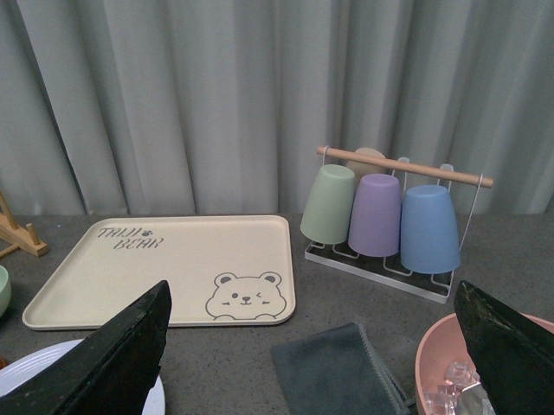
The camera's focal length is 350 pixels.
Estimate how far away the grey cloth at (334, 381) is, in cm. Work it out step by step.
Actual size: about 12.1 cm
Endpoints: (285, 397), (385, 366)
Apparent size = sqrt((385 - 285)^2 + (397 - 366)^2) = 105 px
Distance = focal length * actual size / apparent size = 350 * 12.1 / 105 = 40.3 cm
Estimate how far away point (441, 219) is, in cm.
44.4
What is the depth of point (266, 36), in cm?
56.5
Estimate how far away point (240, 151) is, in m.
0.649
